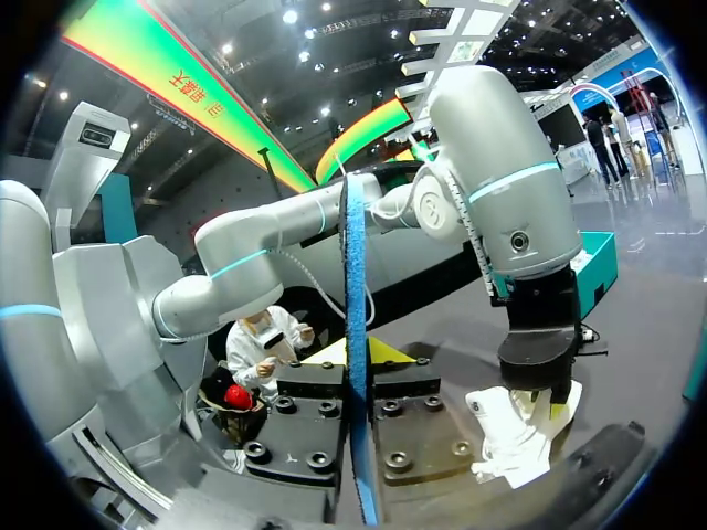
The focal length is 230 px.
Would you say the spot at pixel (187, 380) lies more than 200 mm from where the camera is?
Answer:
yes
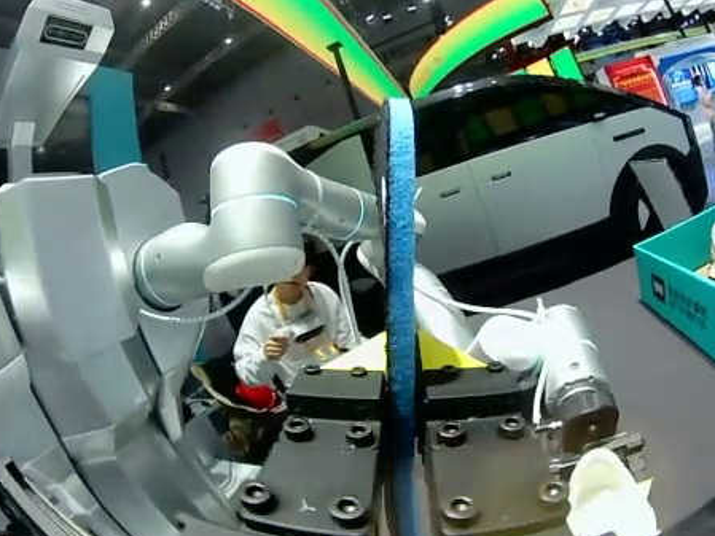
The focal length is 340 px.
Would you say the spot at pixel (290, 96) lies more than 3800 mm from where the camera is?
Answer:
yes
